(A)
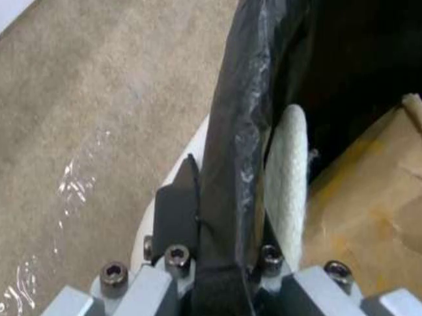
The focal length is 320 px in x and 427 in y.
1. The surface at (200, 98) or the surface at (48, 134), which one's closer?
surface at (48, 134)
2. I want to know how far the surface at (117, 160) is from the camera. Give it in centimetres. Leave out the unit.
53.2
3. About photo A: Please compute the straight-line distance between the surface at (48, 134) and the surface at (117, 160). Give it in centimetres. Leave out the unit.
11.7
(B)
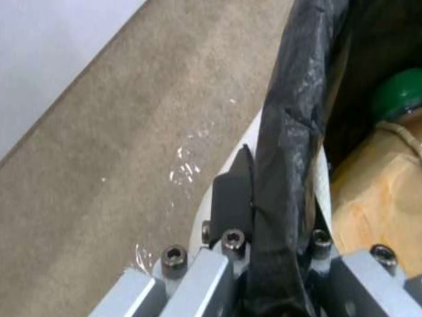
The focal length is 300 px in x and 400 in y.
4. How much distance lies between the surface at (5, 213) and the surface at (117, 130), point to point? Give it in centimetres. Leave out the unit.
18.3
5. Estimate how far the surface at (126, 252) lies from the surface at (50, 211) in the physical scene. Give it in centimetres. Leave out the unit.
11.9
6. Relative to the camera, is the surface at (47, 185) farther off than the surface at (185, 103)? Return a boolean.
false
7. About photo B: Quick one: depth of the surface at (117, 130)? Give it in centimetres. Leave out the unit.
51.9
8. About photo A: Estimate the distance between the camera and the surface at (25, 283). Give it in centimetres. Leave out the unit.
39.8
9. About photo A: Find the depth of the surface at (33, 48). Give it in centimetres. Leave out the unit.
54.3
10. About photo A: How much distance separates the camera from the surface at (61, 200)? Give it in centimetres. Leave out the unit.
46.3
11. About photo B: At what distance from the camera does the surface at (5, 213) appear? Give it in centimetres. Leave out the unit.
43.7
